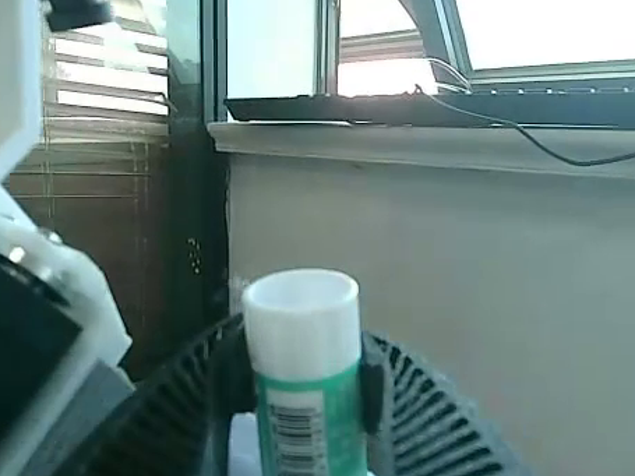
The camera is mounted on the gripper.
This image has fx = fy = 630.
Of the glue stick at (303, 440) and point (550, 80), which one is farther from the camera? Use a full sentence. From the camera's viewpoint, the farther of point (550, 80) and the glue stick at (303, 440) is point (550, 80).
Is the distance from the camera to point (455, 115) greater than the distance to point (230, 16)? nope
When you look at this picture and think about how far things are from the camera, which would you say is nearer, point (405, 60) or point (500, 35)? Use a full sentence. In the comparison between point (405, 60) and point (500, 35), the closer to the camera is point (500, 35).
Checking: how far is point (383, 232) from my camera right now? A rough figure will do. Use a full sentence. Relative to the camera, point (383, 232) sits at a depth of 53 centimetres.
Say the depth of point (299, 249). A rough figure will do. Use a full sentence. The distance between the lens and point (299, 249) is 61 centimetres.
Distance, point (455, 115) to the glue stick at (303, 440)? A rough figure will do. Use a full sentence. The estimated distance from the glue stick at (303, 440) to point (455, 115) is 35 centimetres.
